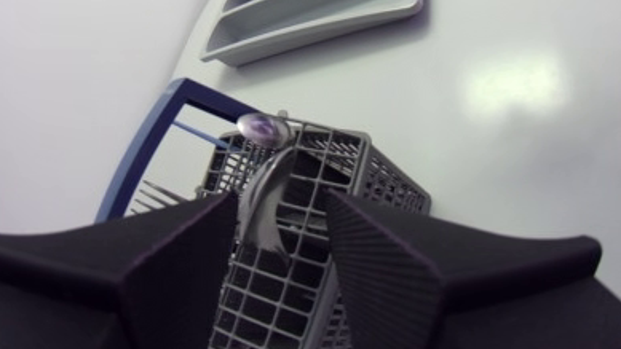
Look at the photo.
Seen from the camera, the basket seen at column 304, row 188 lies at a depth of 218 mm.
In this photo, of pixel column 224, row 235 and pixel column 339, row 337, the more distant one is pixel column 339, row 337.
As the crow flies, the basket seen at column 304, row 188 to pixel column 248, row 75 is 364 mm.
